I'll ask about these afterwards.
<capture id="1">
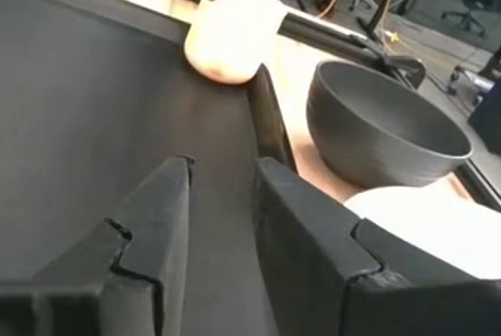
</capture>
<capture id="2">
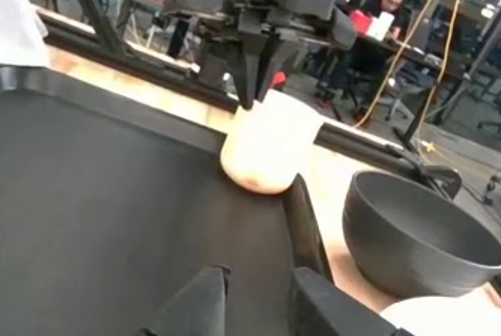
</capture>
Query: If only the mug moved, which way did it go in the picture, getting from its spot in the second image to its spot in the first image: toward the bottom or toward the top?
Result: toward the top
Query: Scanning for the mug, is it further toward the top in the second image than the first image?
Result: no
